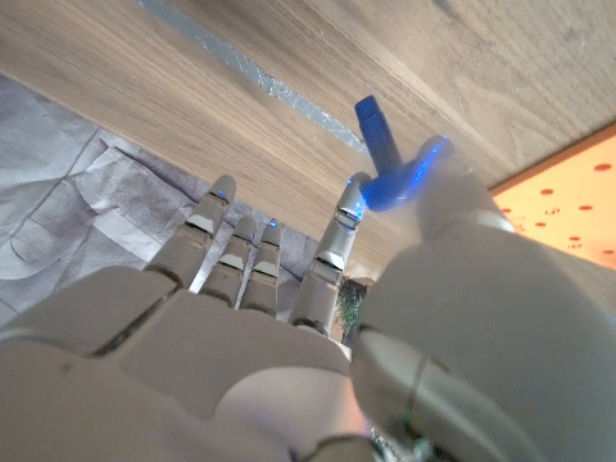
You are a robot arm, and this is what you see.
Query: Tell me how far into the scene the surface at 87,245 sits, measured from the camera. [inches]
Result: 14.3 in.
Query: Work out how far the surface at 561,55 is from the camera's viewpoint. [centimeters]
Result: 18.4 cm.
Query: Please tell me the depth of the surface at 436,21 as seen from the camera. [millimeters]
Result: 182 mm.
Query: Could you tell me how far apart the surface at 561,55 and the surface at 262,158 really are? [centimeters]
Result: 26.7 cm.
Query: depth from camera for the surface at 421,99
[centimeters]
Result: 23.0 cm.
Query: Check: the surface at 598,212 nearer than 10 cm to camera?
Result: No.
